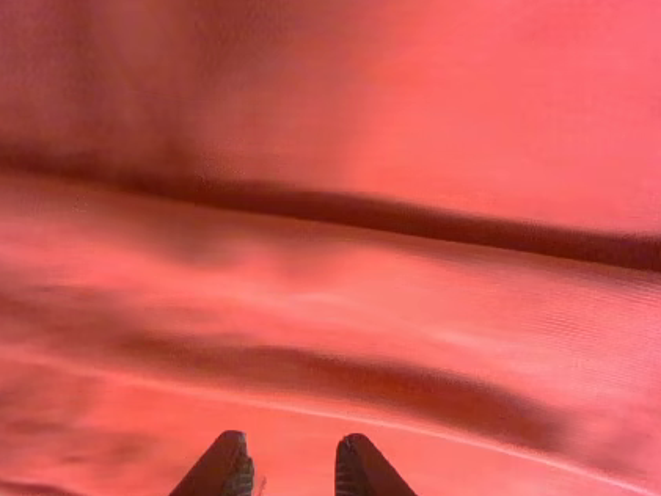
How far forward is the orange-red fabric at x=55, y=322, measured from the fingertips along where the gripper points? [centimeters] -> 5.3 cm
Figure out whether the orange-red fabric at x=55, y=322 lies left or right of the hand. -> left
